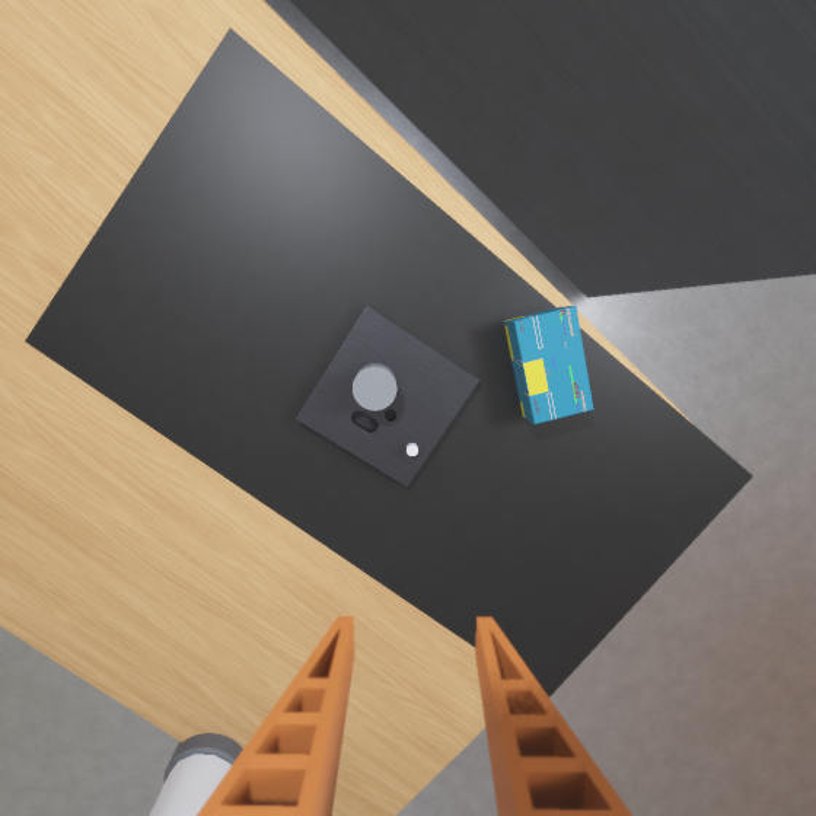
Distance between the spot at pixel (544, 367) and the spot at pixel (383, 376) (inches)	5.9
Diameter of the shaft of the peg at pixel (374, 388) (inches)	1.6
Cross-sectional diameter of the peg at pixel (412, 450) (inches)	0.5
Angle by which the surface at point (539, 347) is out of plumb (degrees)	90
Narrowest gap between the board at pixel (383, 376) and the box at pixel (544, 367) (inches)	1.5
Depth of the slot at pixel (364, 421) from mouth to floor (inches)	0.5
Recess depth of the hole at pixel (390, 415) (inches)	0.4
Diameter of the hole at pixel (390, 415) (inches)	0.5
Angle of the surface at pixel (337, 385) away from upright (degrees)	90
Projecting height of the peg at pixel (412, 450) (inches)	0.4
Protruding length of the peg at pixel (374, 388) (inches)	1.3
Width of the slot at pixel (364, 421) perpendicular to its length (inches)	0.6
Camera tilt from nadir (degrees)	11
